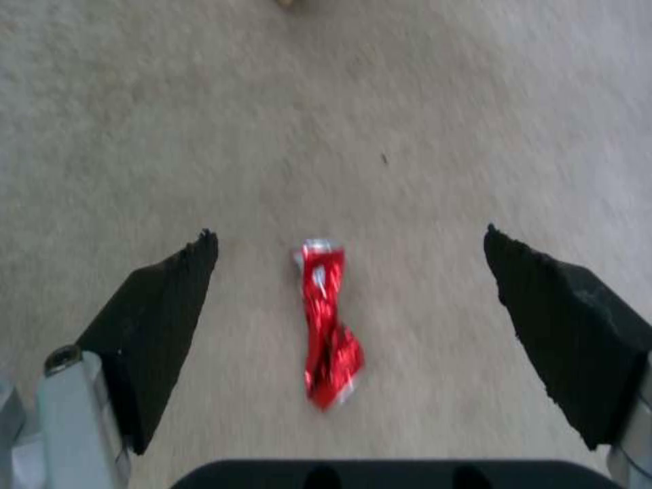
**Question:** What's the depth to the wrapper @ (327, 322)?
a. 0.635 m
b. 1.349 m
c. 0.299 m
d. 2.867 m
**Answer:** c.

**Question:** How far away does the point at (531, 109) sit from the point where this was shot?
a. 0.057 m
b. 0.472 m
c. 0.115 m
d. 0.233 m
**Answer:** b.

**Question:** What's the distance from my viewpoint to the point at (461, 22)?
a. 0.818 m
b. 0.470 m
c. 1.426 m
**Answer:** b.

**Question:** The point at (301, 406) to the wrapper @ (327, 322), how far?
a. 0.058 m
b. 0.039 m
**Answer:** a.

**Question:** Which is at less depth: the point at (293, 345) or the point at (136, 430)?
a. the point at (136, 430)
b. the point at (293, 345)
**Answer:** a.

**Question:** Which of these is closer to the viewer: the point at (598, 61) or the point at (301, 406)?
a. the point at (301, 406)
b. the point at (598, 61)
**Answer:** a.

